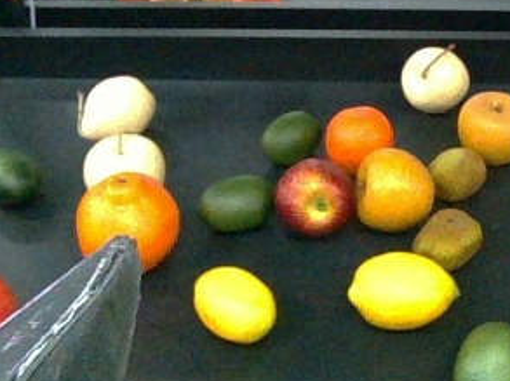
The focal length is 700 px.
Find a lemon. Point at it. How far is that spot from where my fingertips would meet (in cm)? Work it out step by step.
Where the fingertips would meet: pixel (415, 263), depth ≈ 10.0 cm
Lemon: pixel (401, 291), depth ≈ 60.5 cm
Ahead = object depth - fingertip depth = 60.5 - 10.0 = 50.5 cm
Right of the fingertips ≈ 2.8 cm
Down from the fingertips ≈ 13.8 cm
Total distance = √(ahead² + right² + down²) = √(50.5² + 2.8² + 13.8²) = 52.4 cm
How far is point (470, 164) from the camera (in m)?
0.773
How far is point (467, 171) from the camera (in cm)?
76.9
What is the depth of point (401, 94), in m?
0.999
